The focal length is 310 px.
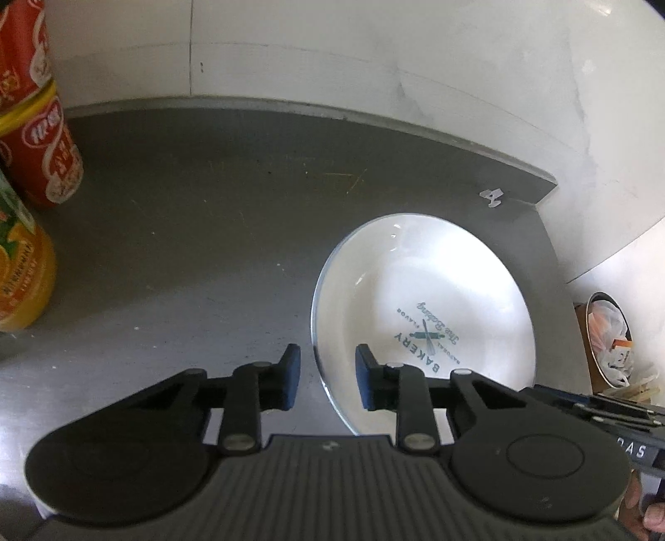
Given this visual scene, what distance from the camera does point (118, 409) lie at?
0.203ft

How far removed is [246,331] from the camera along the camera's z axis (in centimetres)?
18.6

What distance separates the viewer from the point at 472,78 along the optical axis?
200mm

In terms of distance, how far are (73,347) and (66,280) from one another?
5.0 cm

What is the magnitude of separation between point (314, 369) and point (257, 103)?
0.199 metres

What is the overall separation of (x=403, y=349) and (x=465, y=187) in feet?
0.664

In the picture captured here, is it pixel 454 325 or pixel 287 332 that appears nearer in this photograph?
pixel 287 332

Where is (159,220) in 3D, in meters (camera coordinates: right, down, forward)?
(-0.123, -0.041, 0.200)

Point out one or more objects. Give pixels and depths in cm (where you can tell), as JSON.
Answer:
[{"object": "white scrap", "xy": [493, 198], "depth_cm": 30.2}, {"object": "white plate", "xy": [424, 291], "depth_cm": 22.3}, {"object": "white wall", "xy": [333, 54], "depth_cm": 18.3}, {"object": "grey counter", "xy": [200, 233], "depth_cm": 20.5}, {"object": "bin", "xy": [611, 337]}, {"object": "orange juice bottle", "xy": [21, 275]}]

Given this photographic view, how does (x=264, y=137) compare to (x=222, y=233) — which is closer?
(x=222, y=233)

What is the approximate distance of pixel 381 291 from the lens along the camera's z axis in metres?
0.212

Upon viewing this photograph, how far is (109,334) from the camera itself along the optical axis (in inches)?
6.24

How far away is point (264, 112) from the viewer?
0.694ft

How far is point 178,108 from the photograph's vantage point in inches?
7.53

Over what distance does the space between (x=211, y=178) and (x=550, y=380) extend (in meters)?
0.357

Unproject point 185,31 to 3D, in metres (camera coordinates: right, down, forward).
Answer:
(-0.098, -0.168, 0.145)

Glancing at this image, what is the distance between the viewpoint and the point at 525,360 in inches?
7.69
